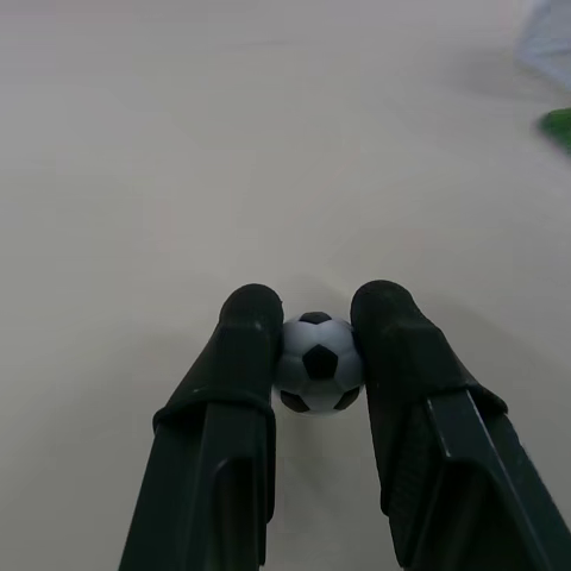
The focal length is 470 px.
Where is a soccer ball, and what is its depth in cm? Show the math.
Location: (320, 380)
Opposite edges: (316, 411), (321, 313)
Span in pixels = √((321 − 316)² + (411 − 313)²) = 98 px
Physical span ≈ 1.9 cm
Distance from the camera = focal length × physical span / span in pixels = 470 × 1.9 / 98 = 9.1 cm
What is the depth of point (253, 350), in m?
0.07
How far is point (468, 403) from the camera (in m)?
0.06
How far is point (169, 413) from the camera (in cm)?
6.3
